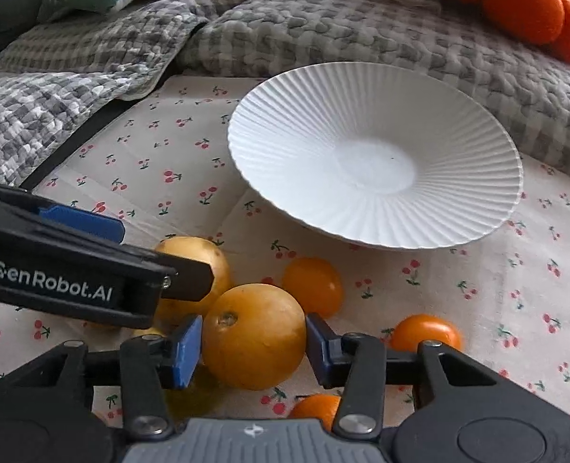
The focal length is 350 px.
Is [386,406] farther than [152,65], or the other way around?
[152,65]

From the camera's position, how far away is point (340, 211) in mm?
205

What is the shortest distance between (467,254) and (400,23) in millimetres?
260

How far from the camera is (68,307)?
7.7cm

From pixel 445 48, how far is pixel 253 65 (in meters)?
0.206

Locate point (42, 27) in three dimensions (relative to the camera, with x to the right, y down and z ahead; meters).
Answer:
(-0.479, -0.423, 0.500)

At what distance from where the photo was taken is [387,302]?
0.643ft

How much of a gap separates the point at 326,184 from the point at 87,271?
18.1cm

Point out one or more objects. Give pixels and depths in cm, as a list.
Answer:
- white ribbed plate (374, 164): 26.1 cm
- grey quilted blanket (350, 36): 31.2 cm
- small glossy orange fruit (426, 332): 15.6 cm
- cherry-print cloth (140, 155): 29.2 cm
- pale yellow fruit (198, 247): 18.4 cm
- round orange fruit (252, 337): 12.4 cm

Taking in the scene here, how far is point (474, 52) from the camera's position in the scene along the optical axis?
28.6 centimetres

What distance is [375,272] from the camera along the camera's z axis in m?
0.209

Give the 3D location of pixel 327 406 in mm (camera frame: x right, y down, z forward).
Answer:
(19, 71, 131)

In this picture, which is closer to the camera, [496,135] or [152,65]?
[496,135]

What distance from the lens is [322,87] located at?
0.945ft

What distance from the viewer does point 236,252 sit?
0.728 feet

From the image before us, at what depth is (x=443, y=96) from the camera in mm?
269

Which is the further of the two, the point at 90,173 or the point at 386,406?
the point at 90,173

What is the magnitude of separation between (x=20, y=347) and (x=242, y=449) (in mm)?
211
